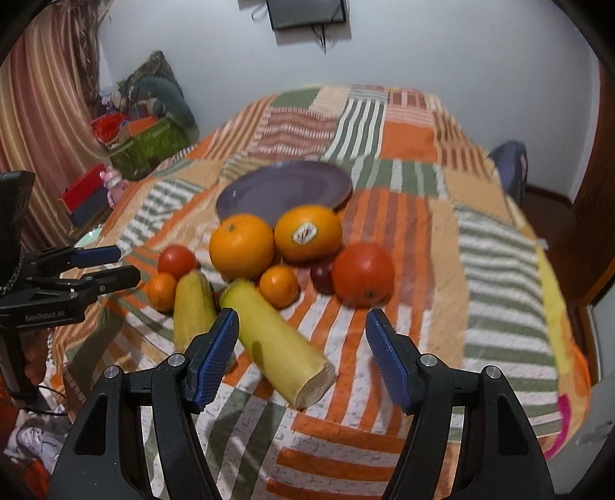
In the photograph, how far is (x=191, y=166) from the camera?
500 millimetres

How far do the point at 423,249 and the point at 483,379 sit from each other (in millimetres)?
188

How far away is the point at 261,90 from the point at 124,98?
1.023m

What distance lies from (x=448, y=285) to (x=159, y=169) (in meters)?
1.223

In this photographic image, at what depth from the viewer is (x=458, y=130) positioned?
18.12 inches

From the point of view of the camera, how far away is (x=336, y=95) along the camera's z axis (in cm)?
54.8

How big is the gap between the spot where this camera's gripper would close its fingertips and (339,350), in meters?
0.048

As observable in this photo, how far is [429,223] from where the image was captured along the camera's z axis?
0.239m

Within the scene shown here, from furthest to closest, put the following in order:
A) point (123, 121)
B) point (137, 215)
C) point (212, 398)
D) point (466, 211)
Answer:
point (123, 121), point (137, 215), point (466, 211), point (212, 398)

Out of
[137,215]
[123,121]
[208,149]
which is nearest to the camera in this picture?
[137,215]

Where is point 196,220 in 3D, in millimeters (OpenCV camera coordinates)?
(-153, -50, 325)

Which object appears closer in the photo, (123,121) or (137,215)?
(137,215)

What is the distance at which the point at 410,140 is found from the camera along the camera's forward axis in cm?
40.0

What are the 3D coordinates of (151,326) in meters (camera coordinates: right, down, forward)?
(-0.139, 0.067, 0.184)

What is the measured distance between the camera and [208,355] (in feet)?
0.251

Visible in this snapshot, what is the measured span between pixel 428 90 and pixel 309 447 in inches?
58.62

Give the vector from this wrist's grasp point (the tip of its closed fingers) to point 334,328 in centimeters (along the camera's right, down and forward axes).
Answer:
(2.4, 1.8, 3.9)

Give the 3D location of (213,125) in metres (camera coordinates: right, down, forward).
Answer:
(-0.613, -0.906, 1.408)

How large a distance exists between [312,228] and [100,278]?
0.577 feet

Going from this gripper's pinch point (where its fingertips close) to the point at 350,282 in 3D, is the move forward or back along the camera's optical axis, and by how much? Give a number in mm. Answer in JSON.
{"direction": "forward", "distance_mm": 42}

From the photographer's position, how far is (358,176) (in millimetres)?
339

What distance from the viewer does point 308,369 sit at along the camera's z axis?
0.120m

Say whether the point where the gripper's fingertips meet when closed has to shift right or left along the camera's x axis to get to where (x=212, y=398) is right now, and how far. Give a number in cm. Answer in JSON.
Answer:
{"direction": "left", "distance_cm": 3.2}

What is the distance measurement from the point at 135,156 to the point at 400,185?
157.8 centimetres

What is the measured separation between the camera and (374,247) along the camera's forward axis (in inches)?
6.90

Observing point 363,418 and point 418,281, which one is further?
point 418,281

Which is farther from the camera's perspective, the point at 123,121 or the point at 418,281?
the point at 123,121
